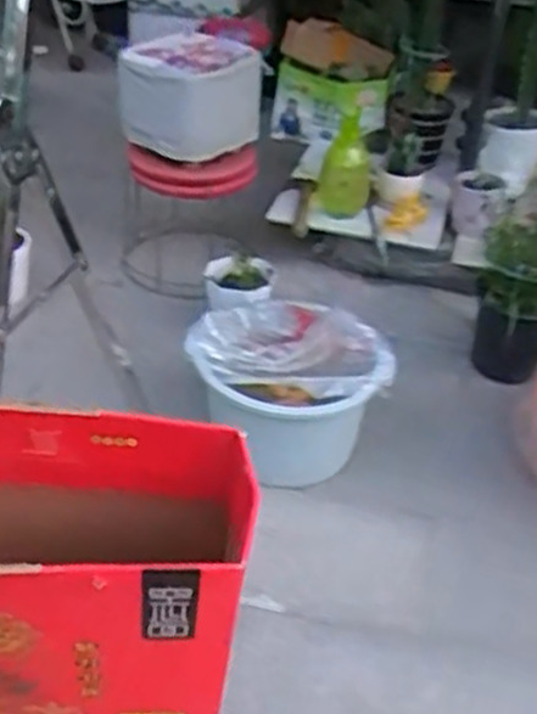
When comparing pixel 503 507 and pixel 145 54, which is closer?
pixel 503 507

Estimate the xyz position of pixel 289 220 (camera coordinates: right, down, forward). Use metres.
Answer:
(0.056, -0.360, 2.449)

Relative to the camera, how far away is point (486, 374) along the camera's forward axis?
7.127ft

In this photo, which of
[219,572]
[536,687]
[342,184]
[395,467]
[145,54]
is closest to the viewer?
[219,572]

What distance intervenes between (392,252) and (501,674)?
1232 mm

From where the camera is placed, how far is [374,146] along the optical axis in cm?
256.6

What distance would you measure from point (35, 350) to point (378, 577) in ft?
2.431

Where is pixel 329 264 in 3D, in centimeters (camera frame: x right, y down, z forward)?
(16.7, -25.3, 252.6)

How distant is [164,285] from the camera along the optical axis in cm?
234.9

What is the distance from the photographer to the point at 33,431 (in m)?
0.654

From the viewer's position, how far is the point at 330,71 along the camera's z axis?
263.7 cm

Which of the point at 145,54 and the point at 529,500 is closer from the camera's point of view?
the point at 529,500

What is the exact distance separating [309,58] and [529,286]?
1.038 meters

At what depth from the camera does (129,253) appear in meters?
2.383

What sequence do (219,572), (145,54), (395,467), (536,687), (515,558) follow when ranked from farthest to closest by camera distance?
1. (145,54)
2. (395,467)
3. (515,558)
4. (536,687)
5. (219,572)

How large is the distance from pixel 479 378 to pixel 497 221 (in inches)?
14.27

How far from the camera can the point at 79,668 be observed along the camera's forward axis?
0.670 meters

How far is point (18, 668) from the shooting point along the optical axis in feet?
2.168

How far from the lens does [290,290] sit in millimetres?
2573

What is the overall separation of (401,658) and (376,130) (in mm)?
1521

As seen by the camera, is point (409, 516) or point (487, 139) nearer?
point (409, 516)

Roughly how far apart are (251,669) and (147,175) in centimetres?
128.7

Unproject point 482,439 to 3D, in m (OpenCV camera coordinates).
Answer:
(0.465, 0.179, 1.987)
